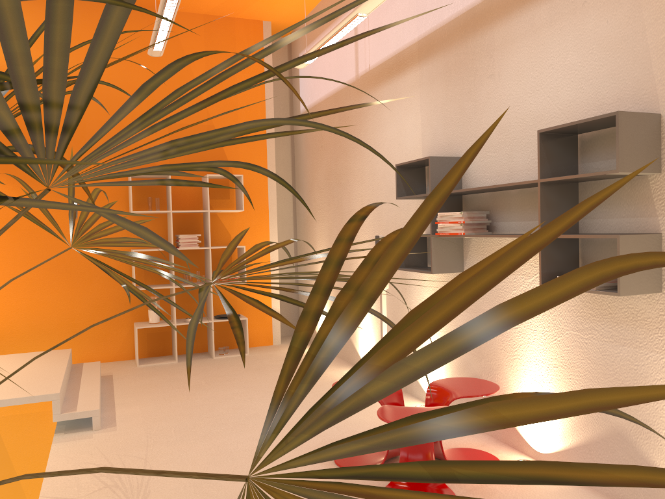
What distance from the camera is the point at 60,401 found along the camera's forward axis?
3.98m

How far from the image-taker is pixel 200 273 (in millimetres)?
6585

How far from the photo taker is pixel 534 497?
2.90m

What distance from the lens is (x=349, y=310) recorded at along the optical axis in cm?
72

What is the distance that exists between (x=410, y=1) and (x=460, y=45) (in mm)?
848

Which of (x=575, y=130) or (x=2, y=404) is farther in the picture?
(x=2, y=404)

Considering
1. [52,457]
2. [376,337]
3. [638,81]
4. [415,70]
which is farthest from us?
[376,337]

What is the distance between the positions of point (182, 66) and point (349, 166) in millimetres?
5056

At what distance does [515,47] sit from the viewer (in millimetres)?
3385

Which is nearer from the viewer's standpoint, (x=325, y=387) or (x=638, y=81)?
(x=638, y=81)

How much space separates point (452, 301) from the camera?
0.70m

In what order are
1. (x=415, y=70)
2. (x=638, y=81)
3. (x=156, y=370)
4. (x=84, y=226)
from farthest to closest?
(x=156, y=370) > (x=415, y=70) > (x=638, y=81) > (x=84, y=226)

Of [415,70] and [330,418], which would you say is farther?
[415,70]

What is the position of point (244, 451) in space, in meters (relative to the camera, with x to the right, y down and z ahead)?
(-0.55, 1.27, 3.60)

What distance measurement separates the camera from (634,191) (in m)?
2.67

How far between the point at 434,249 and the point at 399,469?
3.31 meters

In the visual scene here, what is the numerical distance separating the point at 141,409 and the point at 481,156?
3.19 metres

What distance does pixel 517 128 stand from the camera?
3.40 m

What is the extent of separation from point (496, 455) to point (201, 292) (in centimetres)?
243

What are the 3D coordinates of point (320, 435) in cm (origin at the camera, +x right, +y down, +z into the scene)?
(-8, 124, 386)

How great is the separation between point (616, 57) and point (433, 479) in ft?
8.90

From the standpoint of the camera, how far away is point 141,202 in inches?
249

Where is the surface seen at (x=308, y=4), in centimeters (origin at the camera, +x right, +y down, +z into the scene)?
(-26, -269, 633)
